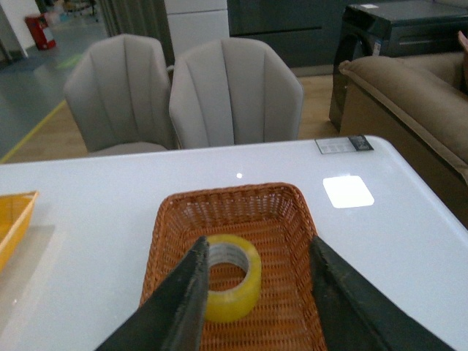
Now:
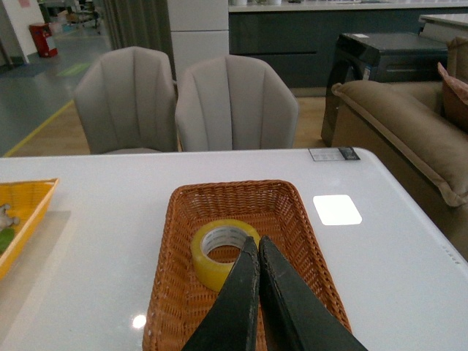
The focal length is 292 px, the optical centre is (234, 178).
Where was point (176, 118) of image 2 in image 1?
[171, 110]
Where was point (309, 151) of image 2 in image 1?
[316, 142]
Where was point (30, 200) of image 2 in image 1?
[10, 216]
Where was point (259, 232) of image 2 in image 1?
[259, 245]
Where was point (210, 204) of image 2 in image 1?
[205, 213]
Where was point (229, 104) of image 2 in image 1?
[227, 92]
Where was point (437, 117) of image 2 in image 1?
[458, 93]
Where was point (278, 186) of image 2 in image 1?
[280, 190]
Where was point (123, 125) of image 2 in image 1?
[119, 119]
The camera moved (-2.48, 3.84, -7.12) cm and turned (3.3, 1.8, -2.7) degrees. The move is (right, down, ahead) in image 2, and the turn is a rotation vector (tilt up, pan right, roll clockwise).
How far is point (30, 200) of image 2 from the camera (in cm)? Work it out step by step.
In image 1: (10, 216)
Lens distortion: small
Without the rotation = (10, 216) rotated by (-3.3, -1.8, 2.7) degrees = (-9, 223)
Shift in x = -9 − 30 = -39 px
Pixels from centre = -9 − 234 = -243 px
Depth = (focal length × move right − pixels from centre × move ahead) / shift = (292 × (-2.48) − (-243) × (-7.12)) / (-39) = (-724.16 − 1730.16) / (-39) = -2454.32 / (-39) = 62.9 cm
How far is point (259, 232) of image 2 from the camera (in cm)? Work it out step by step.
In image 1: (259, 245)
Lens distortion: small
Without the rotation = (259, 245) rotated by (-3.3, -1.8, 2.7) degrees = (246, 264)
Shift in y = 264 − 232 = 32 px
Pixels from centre = 264 − 178 = 86 px
Depth = (focal length × move down − pixels from centre × move ahead) / shift = (292 × 3.84 − 86 × (-7.12)) / 32 = (1121.28 − (-612.32)) / 32 = 1733.6 / 32 = 54.2 cm
